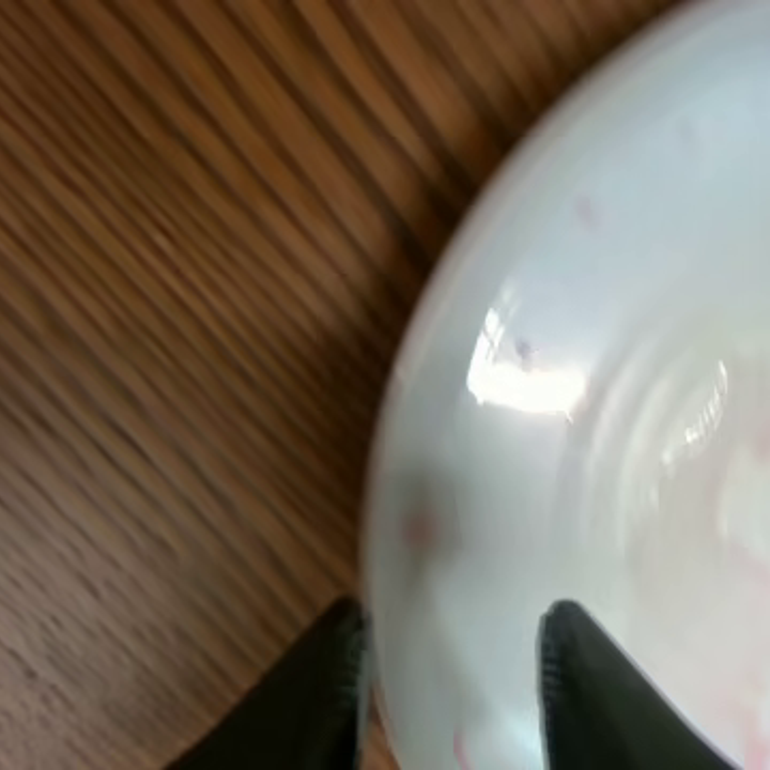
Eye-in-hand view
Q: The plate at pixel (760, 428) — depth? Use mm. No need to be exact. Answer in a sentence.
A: The camera is 123 mm from the plate at pixel (760, 428).
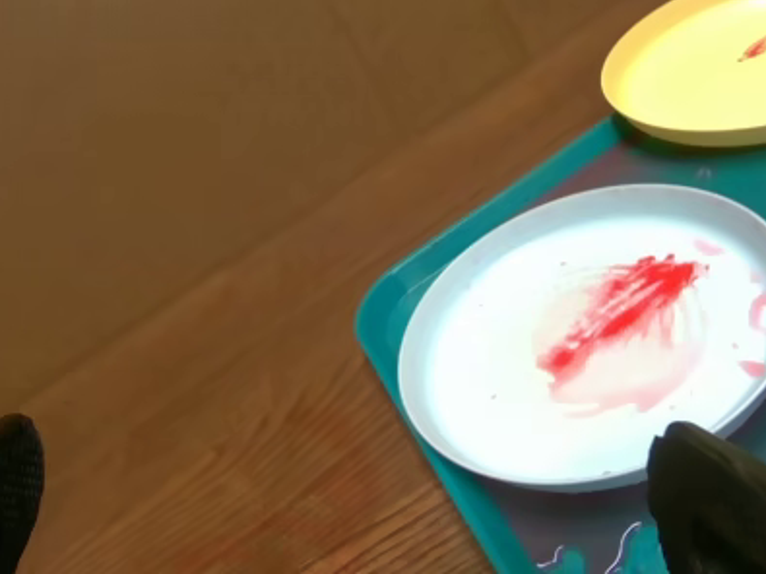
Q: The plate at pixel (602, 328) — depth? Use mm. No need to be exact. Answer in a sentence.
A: The camera is 305 mm from the plate at pixel (602, 328).
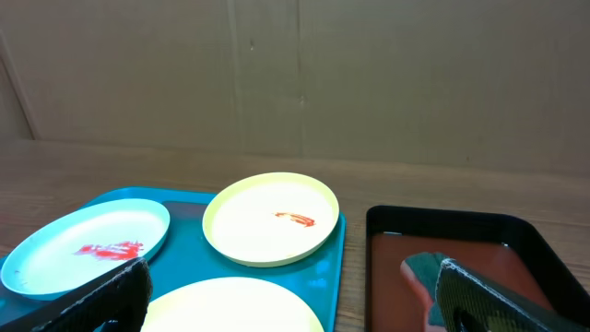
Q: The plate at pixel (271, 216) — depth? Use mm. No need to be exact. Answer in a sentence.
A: The camera is 432 mm from the plate at pixel (271, 216).
